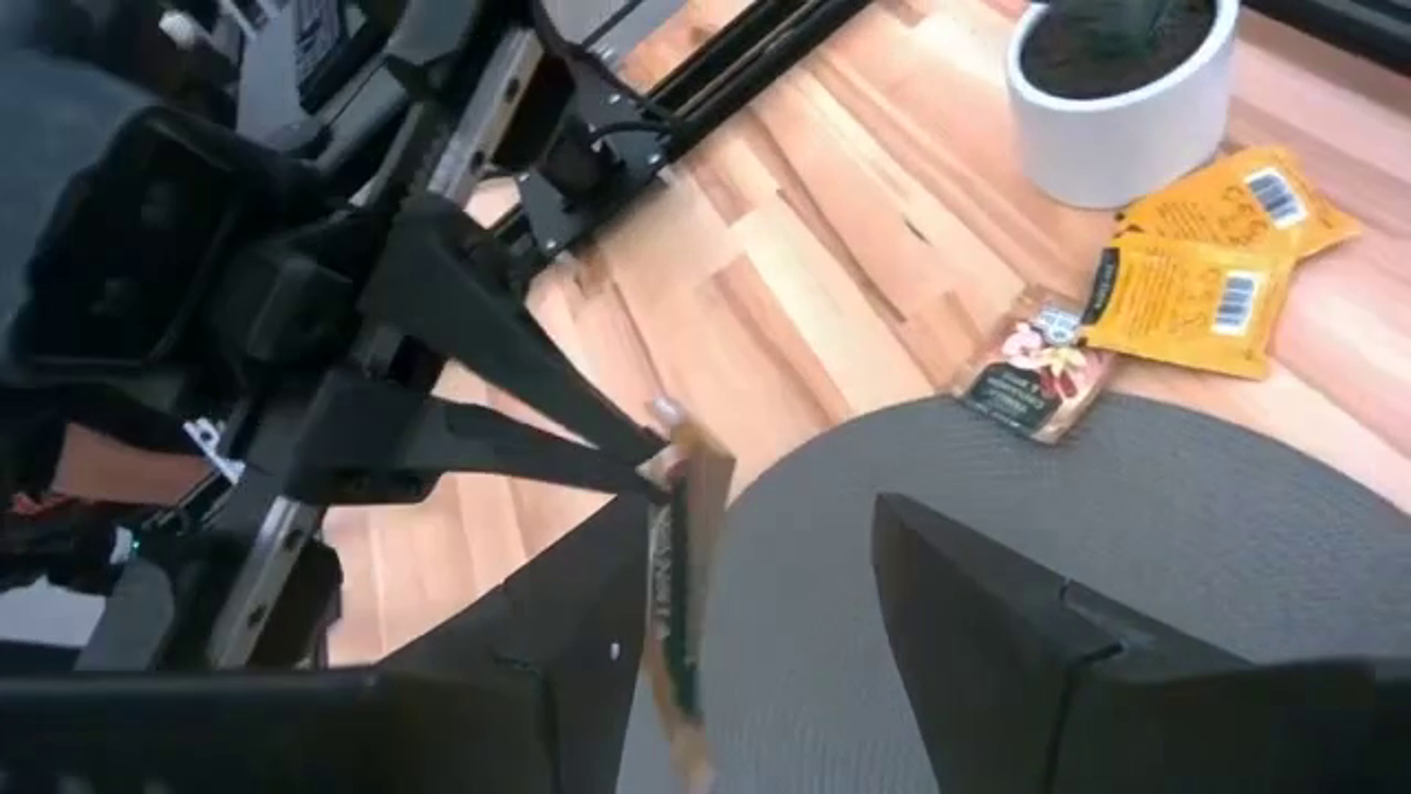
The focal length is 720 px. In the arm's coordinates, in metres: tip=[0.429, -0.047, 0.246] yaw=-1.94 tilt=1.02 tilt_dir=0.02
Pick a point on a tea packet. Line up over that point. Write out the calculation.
Tea packet: at (1030, 382)
Going straight down, the gripper lands at: (1037, 717)
Error right in the picture ~ 0.031 m
Error up in the picture ~ 0.149 m
Picture right, in the arm's axes = (cos(yaw), sin(yaw)) = (cos(-1.94), sin(-1.94)) = (-0.361, -0.933)
Picture up, in the arm's axes = (-sin(yaw), cos(yaw)) = (0.933, -0.361)
Move = error right * picture right + error up * picture up = 0.031 * (-0.361, -0.933) + 0.149 * (0.933, -0.361) = (0.128, -0.083) m
Goal = tip + move = (0.429, -0.047) + (0.128, -0.083) = (0.557, -0.130) m
Distance to move = sqrt(0.128**2 + (-0.083)**2) = 0.153 m
Lined up before moving (within 0.02 m)? 0.153 >= 0.02, so no
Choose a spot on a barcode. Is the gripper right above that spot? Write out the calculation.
Barcode: at (1275, 195)
Going straight down, the gripper lands at: (1037, 717)
Error right in the picture ~ 0.152 m
Error up in the picture ~ 0.209 m
Picture right, in the arm's axes = (cos(yaw), sin(yaw)) = (cos(-1.94), sin(-1.94)) = (-0.361, -0.933)
Picture up, in the arm's axes = (-sin(yaw), cos(yaw)) = (0.933, -0.361)
Move = error right * picture right + error up * picture up = 0.152 * (-0.361, -0.933) + 0.209 * (0.933, -0.361) = (0.140, -0.217) m
Goal = tip + move = (0.429, -0.047) + (0.140, -0.217) = (0.569, -0.264) m
Distance to move = sqrt(0.140**2 + (-0.217)**2) = 0.258 m
Lined up (within 0.02 m)? 0.258 >= 0.02, so no
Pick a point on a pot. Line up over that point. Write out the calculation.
Pot: at (1110, 146)
Going straight down, the gripper lands at: (1037, 717)
Error right in the picture ~ 0.094 m
Error up in the picture ~ 0.238 m
Picture right, in the arm's axes = (cos(yaw), sin(yaw)) = (cos(-1.94), sin(-1.94)) = (-0.361, -0.933)
Picture up, in the arm's axes = (-sin(yaw), cos(yaw)) = (0.933, -0.361)
Move = error right * picture right + error up * picture up = 0.094 * (-0.361, -0.933) + 0.238 * (0.933, -0.361) = (0.188, -0.174) m
Goal = tip + move = (0.429, -0.047) + (0.188, -0.174) = (0.617, -0.221) m
Distance to move = sqrt(0.188**2 + (-0.174)**2) = 0.256 m
Lined up before moving (within 0.02 m)? 0.256 >= 0.02, so no
